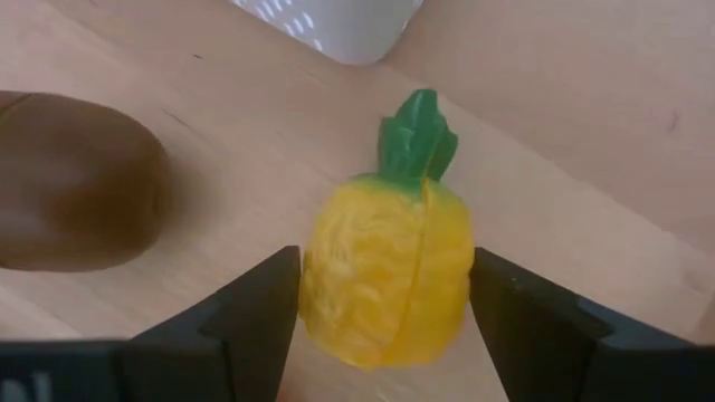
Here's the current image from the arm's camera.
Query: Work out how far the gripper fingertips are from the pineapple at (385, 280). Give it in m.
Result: 0.017 m
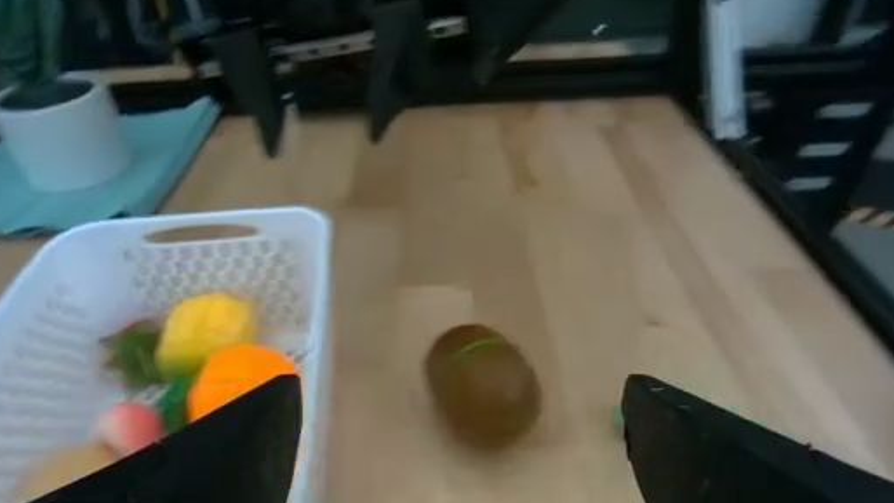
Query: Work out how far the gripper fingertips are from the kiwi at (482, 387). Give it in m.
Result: 0.151 m
